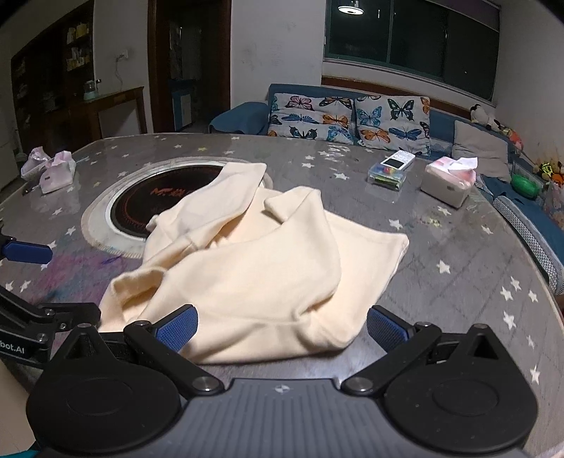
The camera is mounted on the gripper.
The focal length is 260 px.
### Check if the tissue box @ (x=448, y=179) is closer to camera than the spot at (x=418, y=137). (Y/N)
Y

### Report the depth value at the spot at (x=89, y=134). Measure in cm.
It's about 169.3 centimeters away.

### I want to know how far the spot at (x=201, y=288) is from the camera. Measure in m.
About 0.189 meters from the camera.

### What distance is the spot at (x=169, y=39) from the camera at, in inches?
Its depth is about 76.9 inches.

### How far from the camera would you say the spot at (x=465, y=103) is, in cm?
Its depth is about 203.6 centimeters.

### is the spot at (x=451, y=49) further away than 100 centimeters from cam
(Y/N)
Y

